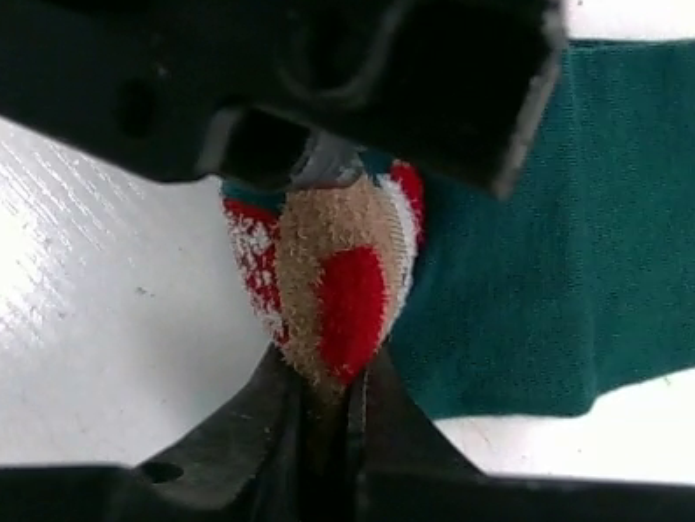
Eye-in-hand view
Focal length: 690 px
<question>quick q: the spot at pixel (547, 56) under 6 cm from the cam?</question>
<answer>Yes.</answer>
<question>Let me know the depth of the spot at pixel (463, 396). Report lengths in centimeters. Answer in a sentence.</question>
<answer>From where the picture was taken, the spot at pixel (463, 396) is about 16 cm away.</answer>
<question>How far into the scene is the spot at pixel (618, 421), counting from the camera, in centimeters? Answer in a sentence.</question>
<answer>Looking through the camera, the spot at pixel (618, 421) is about 18 cm away.</answer>
